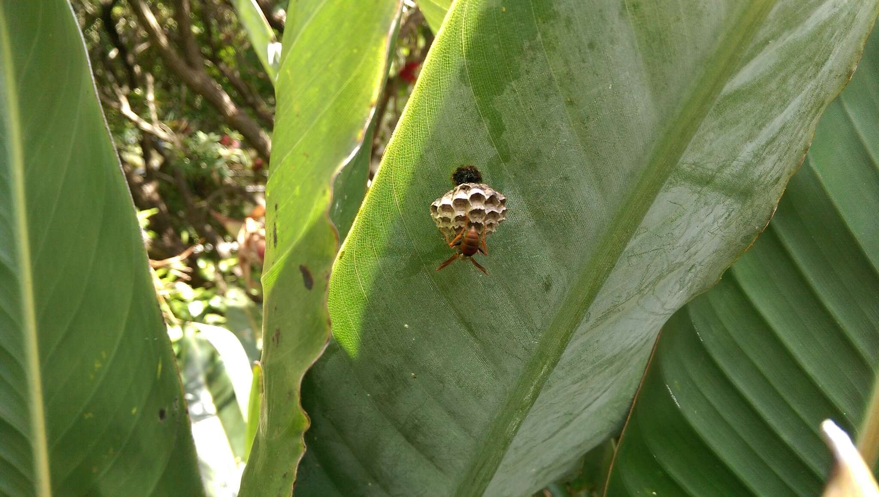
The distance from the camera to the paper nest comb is 36.5 cm.
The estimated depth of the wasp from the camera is 39.7 cm.
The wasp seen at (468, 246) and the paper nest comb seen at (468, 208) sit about 3.5 cm from each other.
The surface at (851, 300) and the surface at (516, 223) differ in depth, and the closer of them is the surface at (516, 223).
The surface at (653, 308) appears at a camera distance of 45.9 cm.
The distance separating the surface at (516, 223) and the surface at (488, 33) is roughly 9.2 cm.
